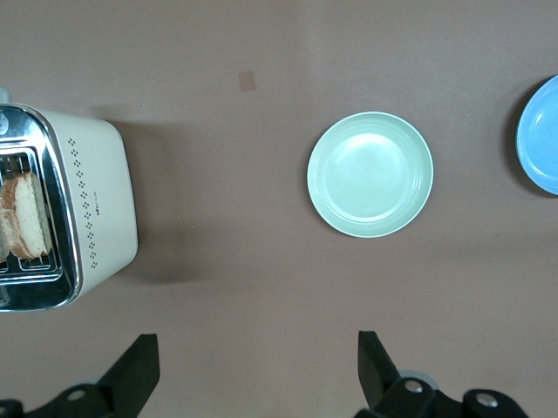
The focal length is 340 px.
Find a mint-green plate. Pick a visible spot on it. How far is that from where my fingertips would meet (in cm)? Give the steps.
Where the fingertips would meet: at (260, 340), depth ≈ 16.4 cm
Mint-green plate: at (370, 167), depth ≈ 54.7 cm
Ahead = object depth − fingertip depth = 54.7 − 16.4 = 38.3 cm
Right of the fingertips ≈ 15.5 cm
Down from the fingertips ≈ -13.5 cm
Distance = √(ahead² + right² + down²) = √(38.3² + 15.5² + (-13.5)²) = 43.5 cm
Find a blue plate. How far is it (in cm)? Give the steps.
Location: (537, 130)
Opposite edges: (537, 91), (537, 185)
Span in pixels = 185 − 91 = 94 px
Actual span ≈ 14.4 cm
Distance from the camera = focal length × actual span ÷ span in pixels = 340 × 14.4 ÷ 94 = 52.1 cm
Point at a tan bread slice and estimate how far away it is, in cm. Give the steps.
Location: (23, 221)
Opposite edges: (14, 178), (31, 258)
Span in pixels = √((31 − 14)² + (258 − 178)²) = 82 px
Actual span ≈ 9.3 cm
Distance from the camera = focal length × actual span ÷ span in pixels = 340 × 9.3 ÷ 82 = 38.6 cm
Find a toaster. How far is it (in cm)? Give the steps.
Location: (74, 152)
Opposite edges: (68, 114), (68, 303)
Span in pixels = 303 − 114 = 189 px
Actual span ≈ 24.1 cm
Distance from the camera = focal length × actual span ÷ span in pixels = 340 × 24.1 ÷ 189 = 43.4 cm
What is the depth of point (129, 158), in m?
0.561
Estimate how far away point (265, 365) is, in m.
0.621
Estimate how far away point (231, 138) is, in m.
0.552
